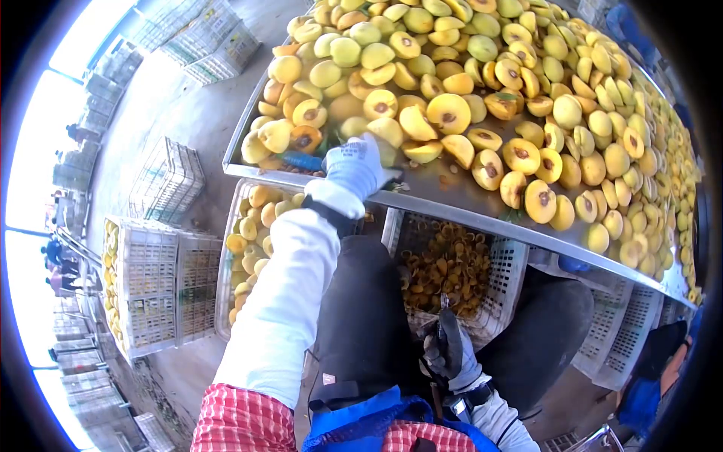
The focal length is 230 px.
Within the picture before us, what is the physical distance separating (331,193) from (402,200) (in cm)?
11.4

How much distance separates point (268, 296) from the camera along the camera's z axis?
249 mm

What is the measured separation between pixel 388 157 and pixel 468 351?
34.8 cm

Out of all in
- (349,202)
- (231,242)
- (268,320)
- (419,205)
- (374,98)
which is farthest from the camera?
(231,242)

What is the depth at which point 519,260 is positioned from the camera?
44.9cm

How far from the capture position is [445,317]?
336mm

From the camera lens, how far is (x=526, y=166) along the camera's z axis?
12.19 inches

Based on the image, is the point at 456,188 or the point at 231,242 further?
the point at 231,242

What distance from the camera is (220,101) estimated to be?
111.8 cm

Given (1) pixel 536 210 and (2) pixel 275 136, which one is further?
(2) pixel 275 136

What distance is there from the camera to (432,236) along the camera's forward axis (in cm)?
73.5

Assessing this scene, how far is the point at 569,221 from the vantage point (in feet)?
0.980

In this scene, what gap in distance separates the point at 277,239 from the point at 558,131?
20.64 inches

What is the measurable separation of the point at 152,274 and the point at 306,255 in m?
0.758

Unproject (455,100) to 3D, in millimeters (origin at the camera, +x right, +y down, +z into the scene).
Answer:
(157, -217, 305)

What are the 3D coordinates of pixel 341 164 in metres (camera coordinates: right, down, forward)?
(-0.024, -0.097, 0.309)

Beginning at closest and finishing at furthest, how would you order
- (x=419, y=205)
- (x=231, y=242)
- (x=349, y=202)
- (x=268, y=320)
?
(x=268, y=320) → (x=349, y=202) → (x=419, y=205) → (x=231, y=242)

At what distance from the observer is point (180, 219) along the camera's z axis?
102.1cm

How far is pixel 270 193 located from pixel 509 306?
69.5 cm

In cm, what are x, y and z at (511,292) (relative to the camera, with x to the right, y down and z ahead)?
(36.0, 13.9, 44.7)

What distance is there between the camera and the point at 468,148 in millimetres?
326

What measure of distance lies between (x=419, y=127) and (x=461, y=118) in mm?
77

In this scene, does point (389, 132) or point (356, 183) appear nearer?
point (356, 183)
